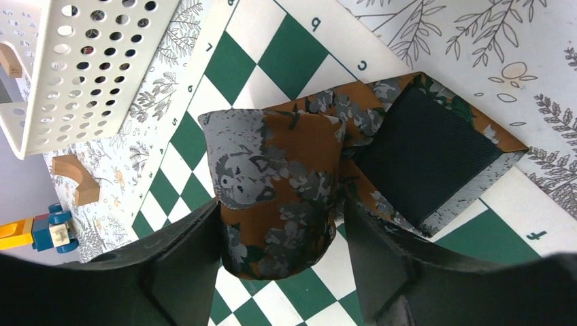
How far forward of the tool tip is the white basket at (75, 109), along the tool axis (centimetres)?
11

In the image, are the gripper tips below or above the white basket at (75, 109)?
below

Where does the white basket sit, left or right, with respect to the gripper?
left

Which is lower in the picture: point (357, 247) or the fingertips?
point (357, 247)

